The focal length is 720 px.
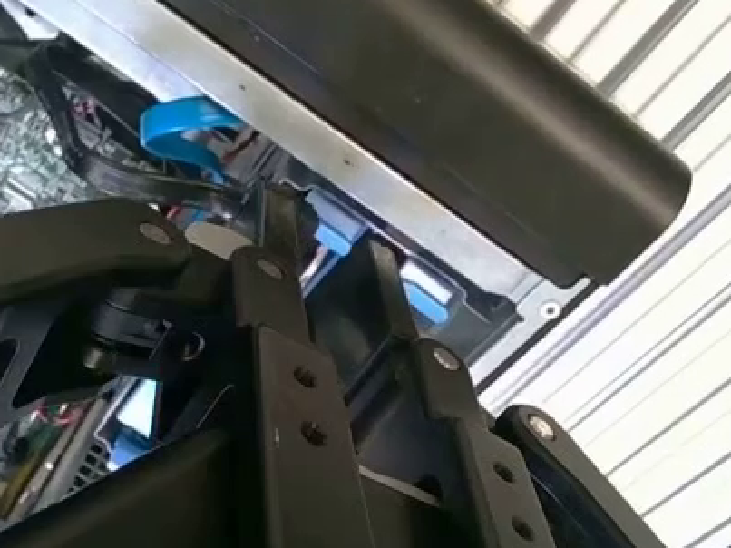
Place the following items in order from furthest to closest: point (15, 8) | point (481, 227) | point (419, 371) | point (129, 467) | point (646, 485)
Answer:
point (646, 485) → point (15, 8) → point (481, 227) → point (419, 371) → point (129, 467)

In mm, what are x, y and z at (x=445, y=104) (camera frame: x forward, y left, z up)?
(156, -17, 36)

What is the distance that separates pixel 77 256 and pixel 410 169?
85 millimetres

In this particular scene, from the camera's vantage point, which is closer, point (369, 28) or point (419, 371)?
point (419, 371)

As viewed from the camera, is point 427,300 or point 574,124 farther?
point 427,300

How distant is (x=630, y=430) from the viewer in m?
0.406

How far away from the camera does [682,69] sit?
31.1 cm

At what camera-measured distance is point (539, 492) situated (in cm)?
12.0

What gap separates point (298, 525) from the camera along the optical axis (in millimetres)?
73

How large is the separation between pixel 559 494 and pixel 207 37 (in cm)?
11.2

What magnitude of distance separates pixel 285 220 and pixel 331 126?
0.080ft

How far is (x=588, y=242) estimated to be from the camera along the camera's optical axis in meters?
0.169

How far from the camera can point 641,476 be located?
1.382 feet

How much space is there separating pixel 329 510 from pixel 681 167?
0.129m

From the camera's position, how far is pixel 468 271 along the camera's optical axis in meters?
0.174

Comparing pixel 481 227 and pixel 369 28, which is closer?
pixel 369 28

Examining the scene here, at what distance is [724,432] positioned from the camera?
0.403m

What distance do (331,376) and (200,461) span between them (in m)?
0.024

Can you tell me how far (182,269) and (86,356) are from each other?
2.1 cm

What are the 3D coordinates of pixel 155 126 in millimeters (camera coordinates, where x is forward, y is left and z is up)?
(171, 51, 36)

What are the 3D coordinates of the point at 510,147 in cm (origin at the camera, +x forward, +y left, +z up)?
(16.0, -3.1, 2.7)

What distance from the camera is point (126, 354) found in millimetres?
115

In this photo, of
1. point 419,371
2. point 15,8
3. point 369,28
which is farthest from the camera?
point 15,8
